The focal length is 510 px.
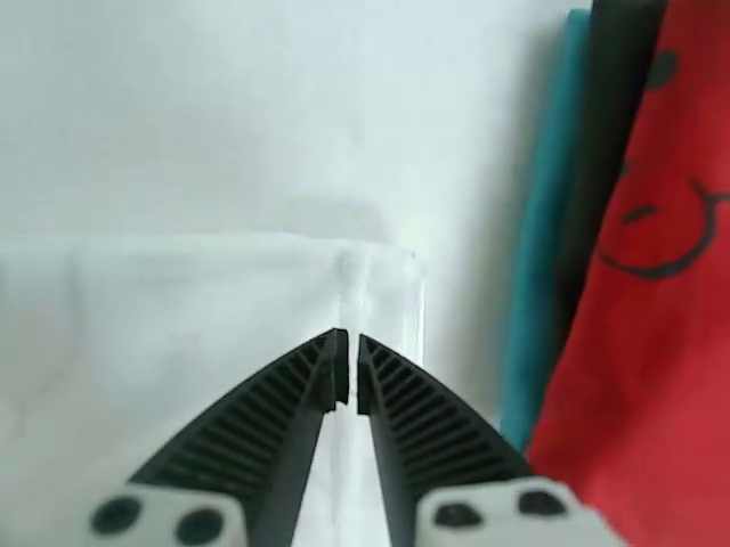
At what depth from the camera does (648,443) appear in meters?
0.12

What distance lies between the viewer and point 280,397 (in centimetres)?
10.5

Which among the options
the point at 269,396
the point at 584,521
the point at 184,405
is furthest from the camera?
the point at 184,405

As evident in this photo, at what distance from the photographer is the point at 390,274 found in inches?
6.68

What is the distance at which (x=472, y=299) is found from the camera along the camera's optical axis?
17.0cm

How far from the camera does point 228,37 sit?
0.15m

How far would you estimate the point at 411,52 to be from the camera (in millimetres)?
152

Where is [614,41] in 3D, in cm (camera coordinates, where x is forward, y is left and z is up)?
(12.7, -5.8, 5.7)

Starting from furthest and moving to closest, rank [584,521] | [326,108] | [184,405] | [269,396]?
[184,405] → [326,108] → [269,396] → [584,521]

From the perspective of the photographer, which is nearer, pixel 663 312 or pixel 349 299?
pixel 663 312

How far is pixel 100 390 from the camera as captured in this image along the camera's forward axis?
0.18m

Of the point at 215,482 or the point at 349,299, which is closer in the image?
the point at 215,482

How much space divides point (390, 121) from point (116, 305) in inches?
4.38

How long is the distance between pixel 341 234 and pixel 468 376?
65 mm

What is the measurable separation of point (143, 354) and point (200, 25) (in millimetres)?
110

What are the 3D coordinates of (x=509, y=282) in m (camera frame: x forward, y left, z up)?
(0.168, -0.044, -0.003)

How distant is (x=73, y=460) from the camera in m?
0.19

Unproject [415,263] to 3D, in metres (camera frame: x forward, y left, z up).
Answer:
(0.168, -0.013, 0.003)

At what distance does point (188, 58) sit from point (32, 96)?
0.05 meters

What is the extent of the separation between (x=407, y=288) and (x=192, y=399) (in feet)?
0.29

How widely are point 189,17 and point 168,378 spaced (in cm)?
11.9

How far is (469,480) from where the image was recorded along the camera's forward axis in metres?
0.08

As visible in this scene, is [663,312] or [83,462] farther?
[83,462]
